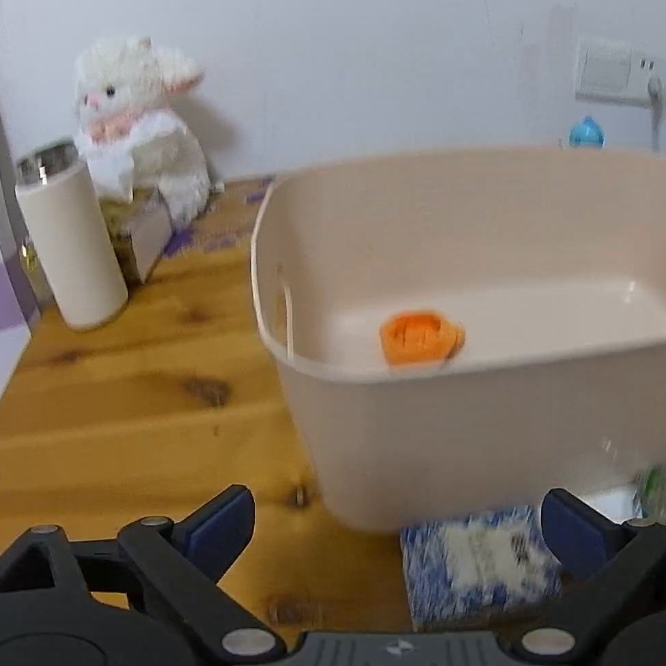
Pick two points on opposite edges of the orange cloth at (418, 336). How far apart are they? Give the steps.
True size ≈ 5.4 cm
Endpoints: (381, 340), (464, 333)
Apparent size = sqrt((464 - 381)^2 + (340 - 333)^2) = 83 px
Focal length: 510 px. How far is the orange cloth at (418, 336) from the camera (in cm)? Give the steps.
Distance from the camera = focal length * true size / apparent size = 510 * 5.4 / 83 = 33.2 cm
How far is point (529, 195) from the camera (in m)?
0.333
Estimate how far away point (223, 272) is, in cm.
43.0
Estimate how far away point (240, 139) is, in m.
0.578
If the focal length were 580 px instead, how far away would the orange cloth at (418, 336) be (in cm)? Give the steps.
Distance from the camera = focal length * true size / apparent size = 580 * 5.4 / 83 = 37.7 cm
